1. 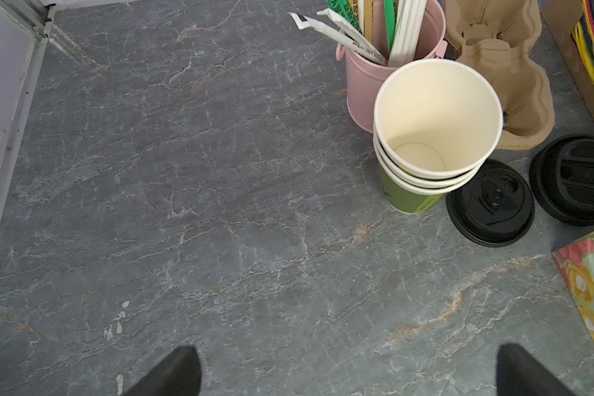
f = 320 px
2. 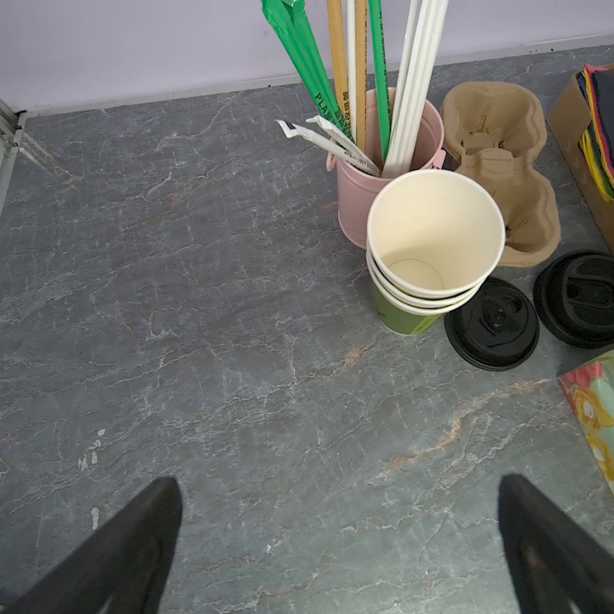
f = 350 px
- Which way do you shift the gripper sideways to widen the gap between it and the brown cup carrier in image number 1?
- Left
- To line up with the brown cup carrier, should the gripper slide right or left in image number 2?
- Right
